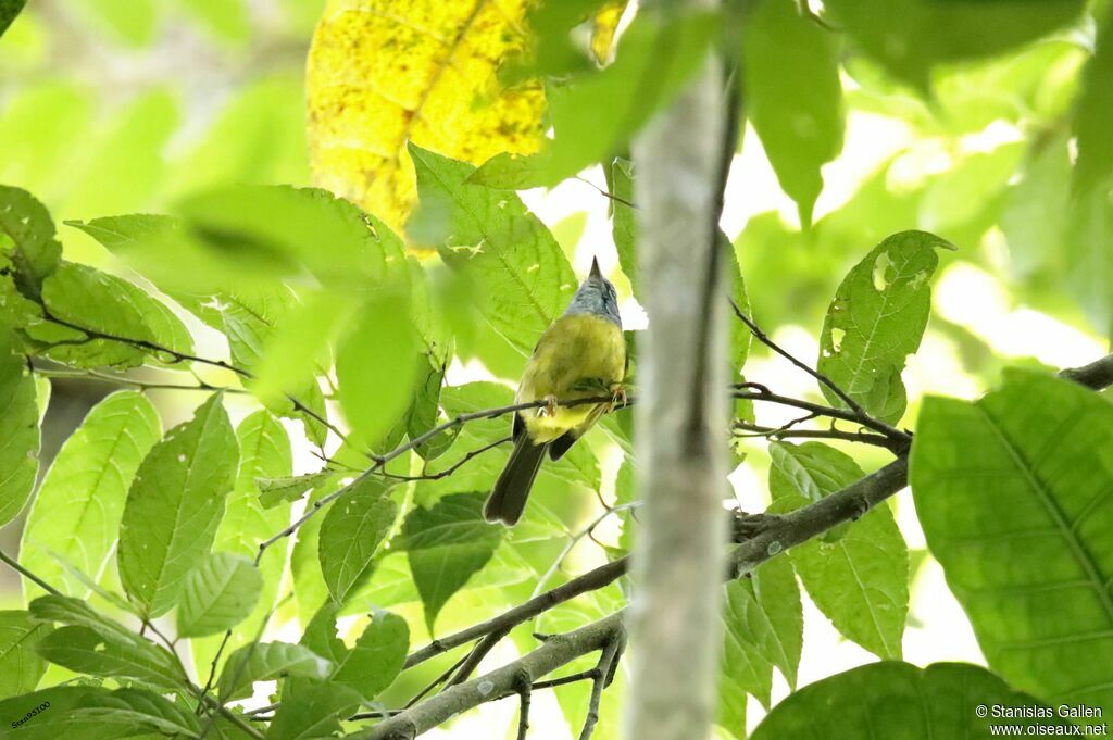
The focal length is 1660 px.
check: width of the leaf with holes at pixel <176, 508> < 0.1 metres? True or false? true
Determine the length of the leaf with holes at pixel <176, 508>. In meters, please. Digits only. 0.096
Estimate the distance between the camera and the green leaf at pixel <902, 704>. In meters, please. Digits only. 0.649
Calculate the distance from the green leaf at pixel <902, 704> to the leaf with holes at pixel <176, 508>. In meters, please. Digits only. 0.315
